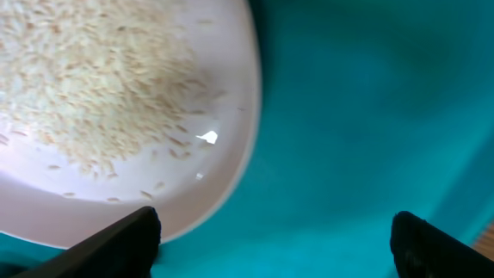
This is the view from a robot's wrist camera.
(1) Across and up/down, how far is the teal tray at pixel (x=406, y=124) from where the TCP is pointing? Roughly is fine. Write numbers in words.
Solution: Right by six centimetres; up by two centimetres
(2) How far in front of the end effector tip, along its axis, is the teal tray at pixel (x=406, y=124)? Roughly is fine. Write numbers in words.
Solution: Four centimetres
